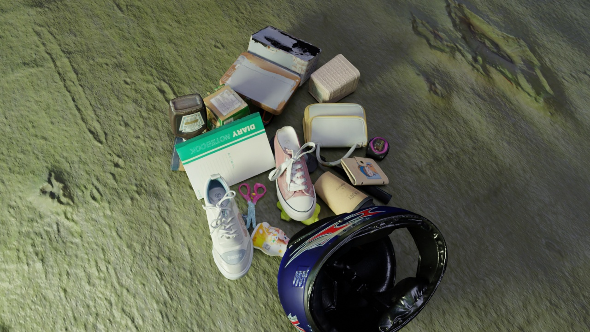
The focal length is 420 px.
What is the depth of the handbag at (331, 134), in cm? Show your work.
Edges: (303, 134), (367, 134)
True span across the view ≈ 16.5 cm
Apparent span = 367 - 303 = 64 px
Distance = focal length × true span / apparent span = 420 × 16.5 / 64 = 108.3 cm
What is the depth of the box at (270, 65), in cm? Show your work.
Edges: (297, 38), (253, 104)
True span across the view ≈ 20.8 cm
Apparent span = √((297 - 253)² + (104 - 38)²) = 79 px
Distance = focal length × true span / apparent span = 420 × 20.8 / 79 = 110.6 cm
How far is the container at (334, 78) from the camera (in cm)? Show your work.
Edges: (312, 96), (354, 66)
True span across the view ≈ 14.1 cm
Apparent span = √((354 - 312)² + (96 - 66)²) = 52 px
Distance = focal length × true span / apparent span = 420 × 14.1 / 52 = 113.9 cm
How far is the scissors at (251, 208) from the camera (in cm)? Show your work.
Edges: (245, 182), (254, 228)
True span across the view ≈ 10.9 cm
Apparent span = √((254 - 245)² + (228 - 182)²) = 47 px
Distance = focal length × true span / apparent span = 420 × 10.9 / 47 = 97.4 cm
